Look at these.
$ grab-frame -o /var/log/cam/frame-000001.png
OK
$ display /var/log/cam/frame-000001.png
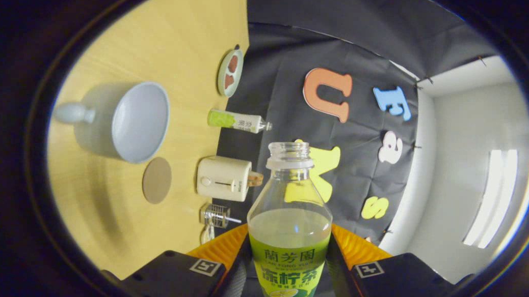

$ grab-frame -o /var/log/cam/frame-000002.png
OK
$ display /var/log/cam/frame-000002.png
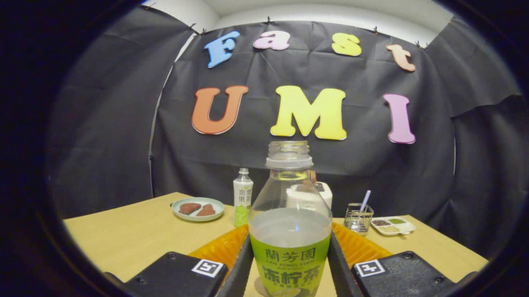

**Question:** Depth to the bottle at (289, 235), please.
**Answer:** about 8.4 cm

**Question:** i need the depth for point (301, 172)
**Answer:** about 10.1 cm

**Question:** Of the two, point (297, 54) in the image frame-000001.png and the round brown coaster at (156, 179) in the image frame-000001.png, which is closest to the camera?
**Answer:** the round brown coaster at (156, 179) in the image frame-000001.png

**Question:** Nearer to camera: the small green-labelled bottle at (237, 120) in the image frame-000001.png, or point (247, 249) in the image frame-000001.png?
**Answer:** point (247, 249) in the image frame-000001.png

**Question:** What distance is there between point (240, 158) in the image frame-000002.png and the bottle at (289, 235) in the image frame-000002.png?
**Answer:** about 66.9 cm

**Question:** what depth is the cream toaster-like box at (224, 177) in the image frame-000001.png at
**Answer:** about 48.3 cm

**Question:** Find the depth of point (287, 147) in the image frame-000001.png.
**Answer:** about 10.3 cm

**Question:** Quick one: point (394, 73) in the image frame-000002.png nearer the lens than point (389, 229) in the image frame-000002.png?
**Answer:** no

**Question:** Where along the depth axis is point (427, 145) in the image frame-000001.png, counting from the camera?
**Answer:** about 93.3 cm

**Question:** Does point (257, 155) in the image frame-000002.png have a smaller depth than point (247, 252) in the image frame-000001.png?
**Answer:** no

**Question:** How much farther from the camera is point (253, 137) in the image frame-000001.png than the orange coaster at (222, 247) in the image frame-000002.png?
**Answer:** 67.0 cm

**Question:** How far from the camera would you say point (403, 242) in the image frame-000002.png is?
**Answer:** about 26.3 cm

